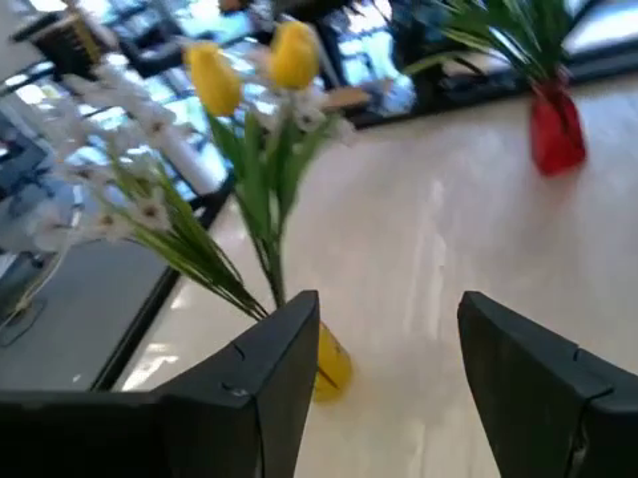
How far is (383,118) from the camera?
2.464 feet

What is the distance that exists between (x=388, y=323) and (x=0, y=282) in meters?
3.334

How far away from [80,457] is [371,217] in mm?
569

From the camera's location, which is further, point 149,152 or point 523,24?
point 523,24

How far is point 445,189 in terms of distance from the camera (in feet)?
1.876

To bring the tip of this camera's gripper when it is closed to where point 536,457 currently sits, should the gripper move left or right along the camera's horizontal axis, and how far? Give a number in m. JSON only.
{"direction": "right", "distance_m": 0.019}

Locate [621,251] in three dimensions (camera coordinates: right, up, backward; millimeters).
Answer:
(291, -12, -395)

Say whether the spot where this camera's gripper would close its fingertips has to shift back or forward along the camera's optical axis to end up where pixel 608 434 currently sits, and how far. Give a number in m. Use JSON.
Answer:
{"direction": "back", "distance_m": 0.057}

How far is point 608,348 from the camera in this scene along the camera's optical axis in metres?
0.341

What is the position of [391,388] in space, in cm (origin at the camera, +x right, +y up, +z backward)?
(6.9, -14.2, -40.3)

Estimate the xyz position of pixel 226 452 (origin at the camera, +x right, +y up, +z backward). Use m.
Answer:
(-0.011, -0.025, -0.051)

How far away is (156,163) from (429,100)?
0.527 metres

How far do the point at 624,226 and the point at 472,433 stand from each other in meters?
0.260

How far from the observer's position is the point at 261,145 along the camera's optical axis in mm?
319

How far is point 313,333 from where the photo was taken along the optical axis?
3.73 inches

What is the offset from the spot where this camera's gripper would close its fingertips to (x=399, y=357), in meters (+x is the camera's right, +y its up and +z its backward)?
(0.064, -0.098, -0.314)

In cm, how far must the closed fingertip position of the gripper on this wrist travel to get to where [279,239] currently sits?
25.2

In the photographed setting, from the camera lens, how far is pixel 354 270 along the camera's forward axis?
538 mm

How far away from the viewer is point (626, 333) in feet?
1.121

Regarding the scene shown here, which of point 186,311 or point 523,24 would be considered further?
point 186,311

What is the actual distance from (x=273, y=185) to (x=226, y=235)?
1.358ft

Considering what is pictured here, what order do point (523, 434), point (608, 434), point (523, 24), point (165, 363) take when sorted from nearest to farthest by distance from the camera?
1. point (608, 434)
2. point (523, 434)
3. point (523, 24)
4. point (165, 363)

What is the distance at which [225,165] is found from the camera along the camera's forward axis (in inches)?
13.08

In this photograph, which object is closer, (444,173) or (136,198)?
(136,198)

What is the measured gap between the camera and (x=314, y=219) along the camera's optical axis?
0.653 metres

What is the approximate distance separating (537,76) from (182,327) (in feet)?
1.747

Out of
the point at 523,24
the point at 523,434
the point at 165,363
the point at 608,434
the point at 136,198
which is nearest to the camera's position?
the point at 608,434
